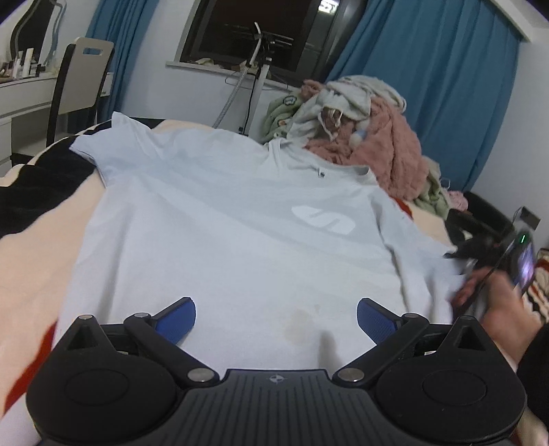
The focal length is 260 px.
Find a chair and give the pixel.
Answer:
(82, 82)

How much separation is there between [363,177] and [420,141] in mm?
1318

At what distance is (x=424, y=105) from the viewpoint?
1.328m

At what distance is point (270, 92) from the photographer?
1.299 m

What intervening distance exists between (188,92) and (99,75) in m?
0.627

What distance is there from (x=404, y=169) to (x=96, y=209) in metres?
1.137

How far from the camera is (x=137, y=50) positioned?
111.4 centimetres

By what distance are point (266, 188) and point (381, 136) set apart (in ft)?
2.638

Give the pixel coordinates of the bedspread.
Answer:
[41, 247]

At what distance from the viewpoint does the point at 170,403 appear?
0.153 ft

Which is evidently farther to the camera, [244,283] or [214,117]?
[214,117]

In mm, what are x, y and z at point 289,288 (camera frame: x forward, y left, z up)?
(217, -11, -41)

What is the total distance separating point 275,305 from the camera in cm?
19.6

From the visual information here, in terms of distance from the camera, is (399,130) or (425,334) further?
(399,130)

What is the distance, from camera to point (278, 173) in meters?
0.437

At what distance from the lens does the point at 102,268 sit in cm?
16.3

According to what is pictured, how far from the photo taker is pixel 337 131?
1.042 m

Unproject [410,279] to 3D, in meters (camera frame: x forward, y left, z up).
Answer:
(0.282, -0.165, -0.048)

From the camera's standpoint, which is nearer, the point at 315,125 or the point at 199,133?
the point at 199,133

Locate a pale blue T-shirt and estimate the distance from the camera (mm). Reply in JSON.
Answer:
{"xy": [220, 220], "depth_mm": 266}
